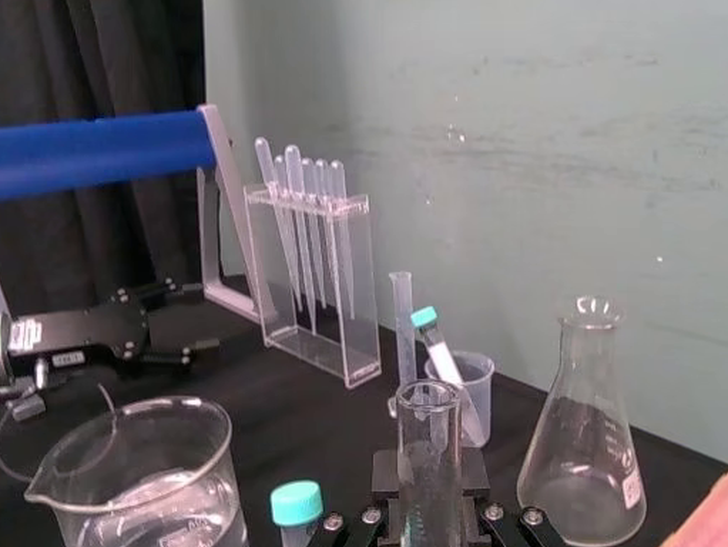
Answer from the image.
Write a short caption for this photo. Lab glassware and plastic droppers set out on a black tabletop.
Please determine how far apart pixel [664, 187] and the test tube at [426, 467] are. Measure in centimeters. 63.7
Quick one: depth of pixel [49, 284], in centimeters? 116.7
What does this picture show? Clear laboratory containers, including a beaker and a conical flask, stand on a black surface with a rack of droppers, a blue bar on a pale frame and some black robotic equipment.
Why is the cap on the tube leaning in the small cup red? That cap isn't red; it's turquoise.
